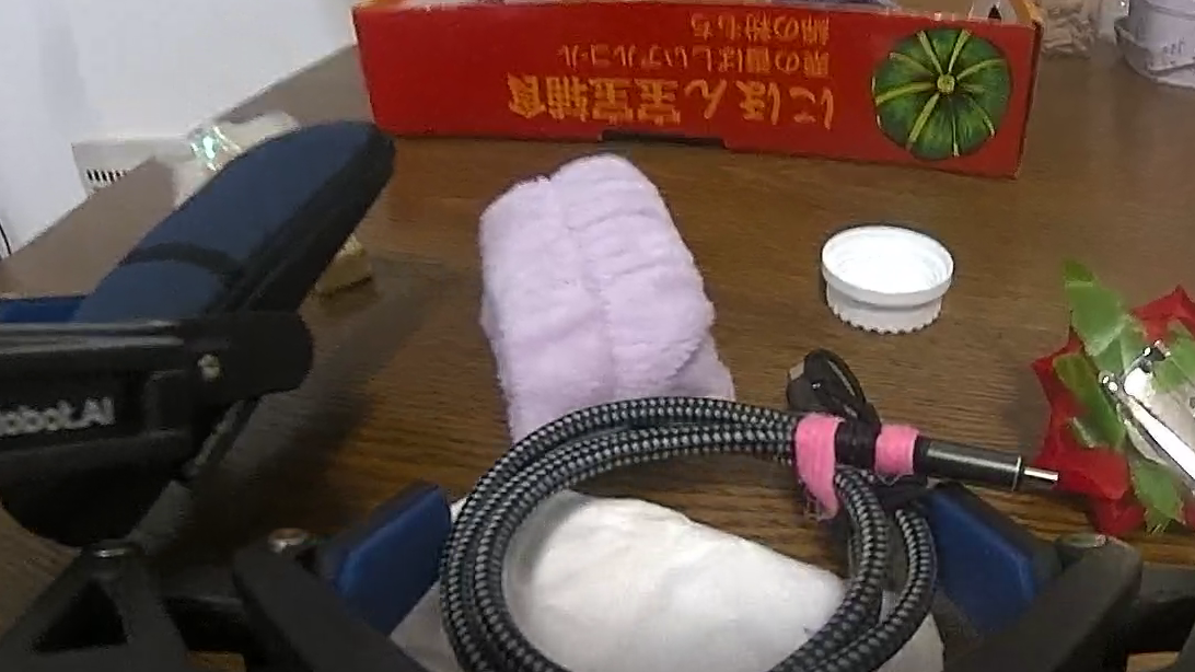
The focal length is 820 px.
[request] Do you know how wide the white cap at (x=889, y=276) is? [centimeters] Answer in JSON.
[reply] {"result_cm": 3.9}
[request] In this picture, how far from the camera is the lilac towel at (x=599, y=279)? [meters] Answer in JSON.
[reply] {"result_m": 0.202}
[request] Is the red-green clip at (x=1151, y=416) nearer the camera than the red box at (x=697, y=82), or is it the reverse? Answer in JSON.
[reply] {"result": "red-green clip"}
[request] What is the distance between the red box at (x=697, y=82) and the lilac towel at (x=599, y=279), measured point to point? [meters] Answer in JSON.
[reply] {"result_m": 0.168}
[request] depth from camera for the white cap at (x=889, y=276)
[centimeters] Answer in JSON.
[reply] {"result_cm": 23.8}
